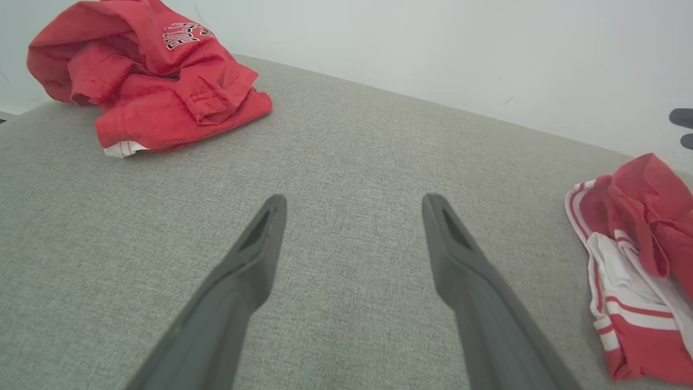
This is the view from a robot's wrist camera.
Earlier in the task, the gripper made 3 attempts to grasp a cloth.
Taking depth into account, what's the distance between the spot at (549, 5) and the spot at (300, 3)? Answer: Approx. 412 millimetres.
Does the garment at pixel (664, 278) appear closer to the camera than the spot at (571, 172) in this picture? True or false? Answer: True.
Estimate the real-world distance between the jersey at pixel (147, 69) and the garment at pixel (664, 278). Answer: Approx. 430 millimetres.
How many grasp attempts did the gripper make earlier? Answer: 3 attempts
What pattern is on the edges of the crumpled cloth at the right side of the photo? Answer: Stripes
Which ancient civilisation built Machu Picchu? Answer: The Inca
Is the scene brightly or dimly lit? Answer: Brightly lit
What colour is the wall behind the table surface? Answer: The wall is white.
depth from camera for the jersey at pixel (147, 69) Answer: Approx. 279 millimetres.
